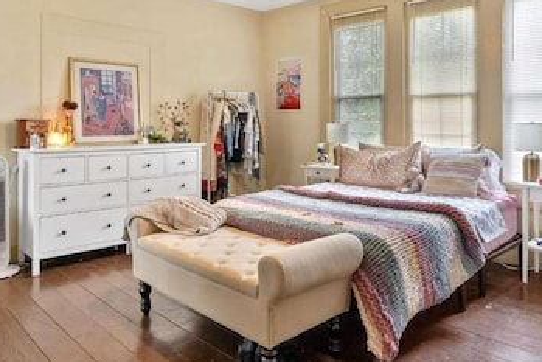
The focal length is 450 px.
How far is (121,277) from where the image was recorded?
3604mm

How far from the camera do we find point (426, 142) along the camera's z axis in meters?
4.23

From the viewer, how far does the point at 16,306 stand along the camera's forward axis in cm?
305

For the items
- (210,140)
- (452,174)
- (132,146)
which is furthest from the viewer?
(210,140)

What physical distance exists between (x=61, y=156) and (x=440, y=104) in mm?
3329

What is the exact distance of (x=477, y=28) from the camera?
3.74m

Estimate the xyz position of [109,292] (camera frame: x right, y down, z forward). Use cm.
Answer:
(-112, 76, 328)

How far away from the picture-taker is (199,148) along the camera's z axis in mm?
4583

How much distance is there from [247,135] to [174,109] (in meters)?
0.91

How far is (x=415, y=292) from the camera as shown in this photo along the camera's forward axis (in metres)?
2.38

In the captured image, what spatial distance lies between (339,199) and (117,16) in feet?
9.48

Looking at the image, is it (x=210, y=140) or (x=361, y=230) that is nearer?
(x=361, y=230)

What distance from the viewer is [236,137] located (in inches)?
206

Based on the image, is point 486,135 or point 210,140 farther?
point 210,140

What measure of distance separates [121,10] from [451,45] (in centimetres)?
320

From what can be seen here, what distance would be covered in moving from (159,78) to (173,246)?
2687 millimetres

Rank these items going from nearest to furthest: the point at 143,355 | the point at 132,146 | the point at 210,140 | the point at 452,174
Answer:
the point at 143,355 < the point at 452,174 < the point at 132,146 < the point at 210,140

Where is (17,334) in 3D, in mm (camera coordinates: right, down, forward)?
(-1402, 835, 2650)

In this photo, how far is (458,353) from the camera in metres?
2.41

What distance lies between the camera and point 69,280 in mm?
3545

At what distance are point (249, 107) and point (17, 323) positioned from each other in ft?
10.8

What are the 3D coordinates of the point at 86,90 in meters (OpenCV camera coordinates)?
(-1.73, -0.86, 4.20)
